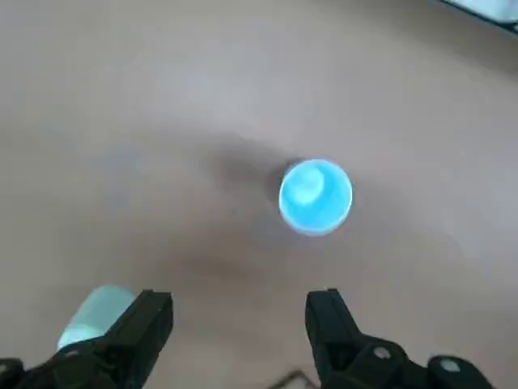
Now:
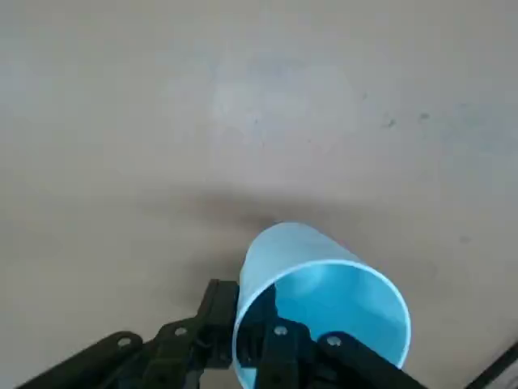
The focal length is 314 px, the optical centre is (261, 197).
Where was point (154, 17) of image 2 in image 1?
[36, 102]
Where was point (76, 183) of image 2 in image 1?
out of view
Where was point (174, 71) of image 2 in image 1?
[49, 145]
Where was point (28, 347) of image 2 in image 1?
out of view
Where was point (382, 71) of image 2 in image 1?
[209, 173]
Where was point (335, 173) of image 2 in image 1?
[166, 240]
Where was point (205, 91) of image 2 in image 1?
[73, 164]
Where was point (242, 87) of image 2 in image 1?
[101, 167]
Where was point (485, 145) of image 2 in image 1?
[280, 238]
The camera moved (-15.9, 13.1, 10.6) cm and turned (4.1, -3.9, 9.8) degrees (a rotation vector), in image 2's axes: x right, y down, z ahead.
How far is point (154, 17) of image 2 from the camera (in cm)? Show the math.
Same point in image 1: (36, 102)
Lens distortion: small
Without the rotation = (36, 102) rotated by (-4.1, 3.9, -9.8) degrees = (60, 165)
Disparity in y = 165 - 17 = 148 px
Pixels from centre = 165 - 197 = -32 px
Depth = (focal length * move down - pixels from centre * move ahead) / disparity = (314 * 13.1 - (-32) * 10.6) / 148 = (4113.4 - (-339.2)) / 148 = 4452.6 / 148 = 30.1 cm
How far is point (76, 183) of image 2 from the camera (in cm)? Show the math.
Same point in image 1: out of view, so can't triangulate
Depth ~ 32.2 cm
